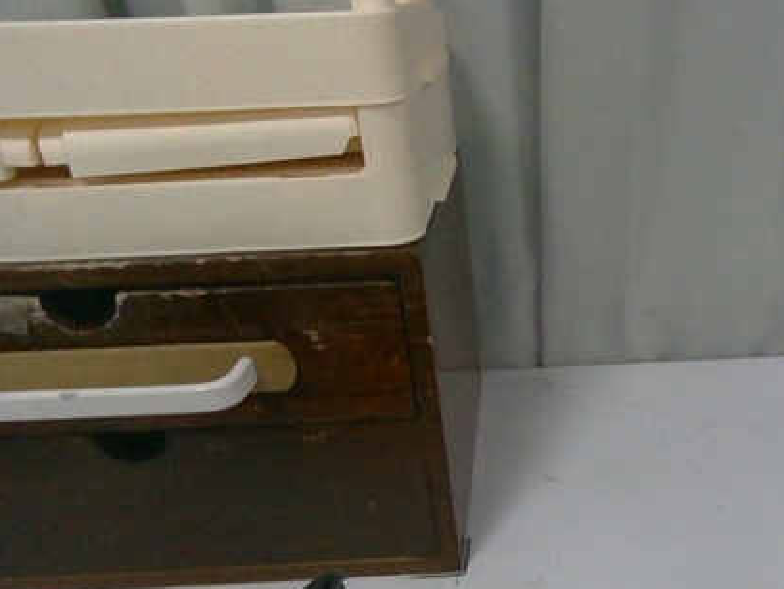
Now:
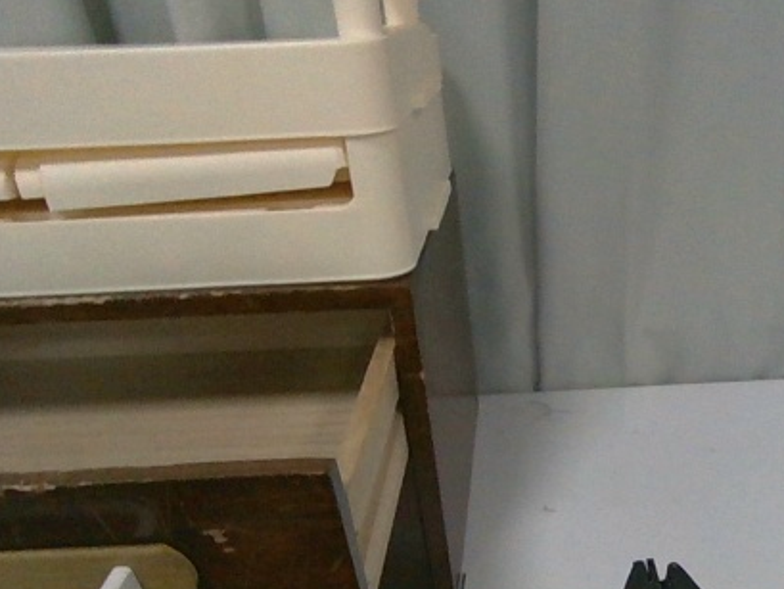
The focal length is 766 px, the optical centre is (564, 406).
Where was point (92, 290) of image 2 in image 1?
[113, 255]
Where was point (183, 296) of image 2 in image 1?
[200, 261]
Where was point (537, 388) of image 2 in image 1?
[539, 364]
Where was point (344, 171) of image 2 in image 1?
[355, 140]
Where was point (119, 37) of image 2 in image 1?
[132, 16]
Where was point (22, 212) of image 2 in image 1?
[45, 178]
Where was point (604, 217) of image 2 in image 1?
[606, 195]
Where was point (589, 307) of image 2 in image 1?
[590, 285]
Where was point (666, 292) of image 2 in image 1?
[666, 270]
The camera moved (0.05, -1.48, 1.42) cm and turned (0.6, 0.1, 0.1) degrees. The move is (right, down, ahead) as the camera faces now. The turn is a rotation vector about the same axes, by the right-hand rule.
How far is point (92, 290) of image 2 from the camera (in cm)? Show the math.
Match in image 1: (113, 255)
Lens distortion: small
Without the rotation = (113, 255) rotated by (-0.6, -0.1, -0.1) degrees = (112, 264)
Parallax in y = 264 - 290 = -26 px
Pixels from centre = 264 - 406 = -142 px
Depth = (focal length * move down - pixels from centre * move ahead) / parallax = (766 * (-1.48) - (-142) * 1.42) / (-26) = (-1133.68 - (-201.64)) / (-26) = -932.04 / (-26) = 35.8 cm
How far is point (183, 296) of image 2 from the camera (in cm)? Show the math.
Match in image 1: (200, 261)
Lens distortion: small
Without the rotation = (200, 261) rotated by (-0.6, -0.1, -0.1) degrees = (199, 270)
Parallax in y = 270 - 296 = -26 px
Pixels from centre = 270 - 406 = -136 px
Depth = (focal length * move down - pixels from centre * move ahead) / parallax = (766 * (-1.48) - (-136) * 1.42) / (-26) = (-1133.68 - (-193.12)) / (-26) = -940.56 / (-26) = 36.2 cm
